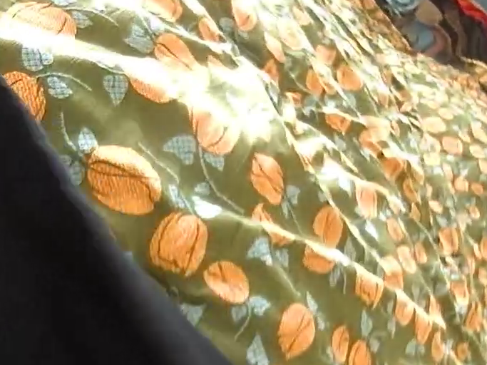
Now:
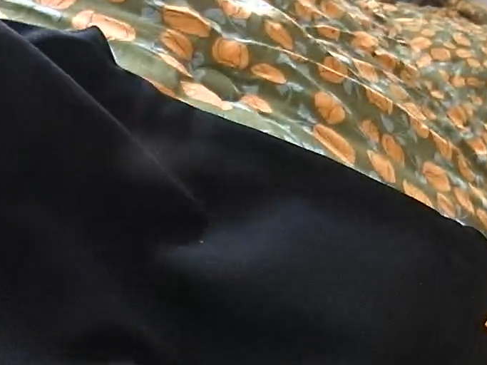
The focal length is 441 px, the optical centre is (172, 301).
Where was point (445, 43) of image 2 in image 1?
[460, 132]
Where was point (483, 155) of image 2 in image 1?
[462, 307]
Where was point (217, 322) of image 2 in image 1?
out of view
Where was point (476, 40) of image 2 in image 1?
out of view
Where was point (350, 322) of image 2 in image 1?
out of view
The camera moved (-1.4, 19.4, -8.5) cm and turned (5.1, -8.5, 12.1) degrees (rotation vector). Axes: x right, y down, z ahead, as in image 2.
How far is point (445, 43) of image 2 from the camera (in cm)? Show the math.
Same point in image 1: (460, 132)
Lens distortion: too large to triangulate
Depth ~ 78.9 cm
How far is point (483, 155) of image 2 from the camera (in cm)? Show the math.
Same point in image 1: (462, 307)
Lens distortion: too large to triangulate
Depth ~ 55.6 cm
